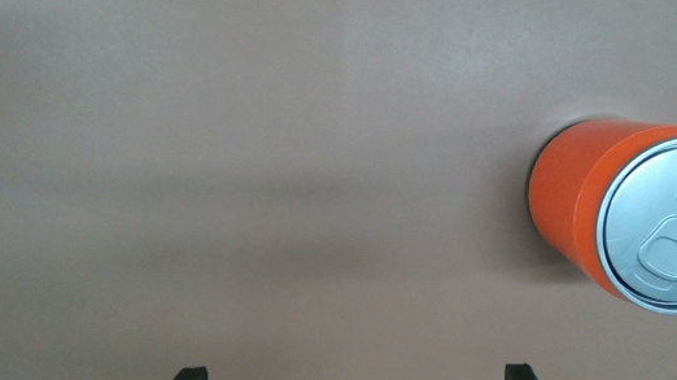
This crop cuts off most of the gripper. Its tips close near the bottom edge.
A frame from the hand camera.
**how much to move the arm left or right and up or down so it lines up with the orange can at (663,210)
Report lengths in inches.**
right: 10.0 / up: 0.4

**Along the approach direction, how far is the orange can at (663,210) past the fingertips? Report lengths in inches. Leave out the unit.**
10.9

